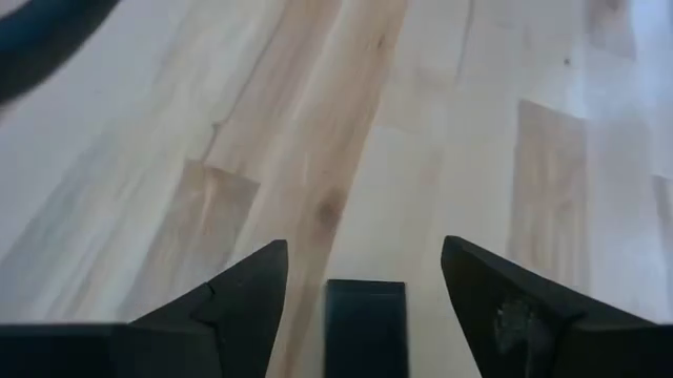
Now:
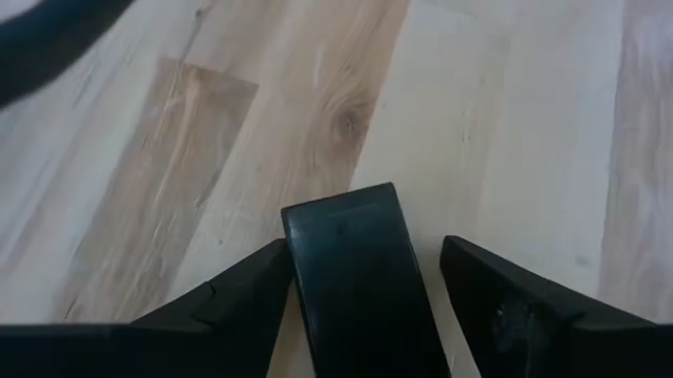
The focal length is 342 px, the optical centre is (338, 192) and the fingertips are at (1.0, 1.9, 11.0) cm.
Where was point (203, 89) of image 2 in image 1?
[218, 185]
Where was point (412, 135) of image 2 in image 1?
[371, 225]
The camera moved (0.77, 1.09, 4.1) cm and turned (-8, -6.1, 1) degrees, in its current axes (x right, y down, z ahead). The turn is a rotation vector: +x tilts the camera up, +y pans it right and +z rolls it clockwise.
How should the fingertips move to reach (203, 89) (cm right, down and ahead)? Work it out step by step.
Match in image 1: (218, 185)
Lens distortion: small
Corrected for the turn = (218, 185) rotated by (8, 6.1, -1) degrees = (256, 139)
Parallax in x = 256 − 203 = 53 px
Pixels from centre = 256 − 338 = -82 px
Depth = (focal length × move right − pixels from centre × move ahead) / parallax = (342 × 0.77 − (-82) × 4.1) / 53 = (263.34 − (-336.2)) / 53 = 599.54 / 53 = 11.3 cm
Right of the camera = (x − centre x) × depth / focal length = (203 − 338) × 11.3 / 342 = -4.5 cm
Down from the camera = (y − centre y) × depth / focal length = (89 − 192) × 11.3 / 342 = -3.4 cm
From the fingertips = (right, down, depth) − fingertips = (-4.5, -3.4, 11.3) − (1.0, 1.9, 11.0) = (-5.5, -5.3, 0.3) cm
Between the fingers? no
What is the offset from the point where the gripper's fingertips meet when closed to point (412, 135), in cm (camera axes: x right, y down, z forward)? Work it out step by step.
Match in image 1: (371, 225)
Lens distortion: small
Corrected for the turn = (371, 225) rotated by (8, 6.1, -1) degrees = (408, 176)
Parallax in y = 176 − 135 = 41 px
Pixels from centre = 176 − 192 = -16 px
Depth = (focal length × move down − pixels from centre × move ahead) / parallax = (342 × 1.09 − (-16) × 4.1) / 41 = (372.78 − (-65.6)) / 41 = 438.38 / 41 = 10.7 cm
Right of the camera = (x − centre x) × depth / focal length = (412 − 338) × 10.7 / 342 = 2.3 cm
Down from the camera = (y − centre y) × depth / focal length = (135 − 192) × 10.7 / 342 = -1.8 cm
From the fingertips = (right, down, depth) − fingertips = (2.3, -1.8, 10.7) − (1.0, 1.9, 11.0) = (1.3, -3.7, -0.3) cm
Between the fingers? no
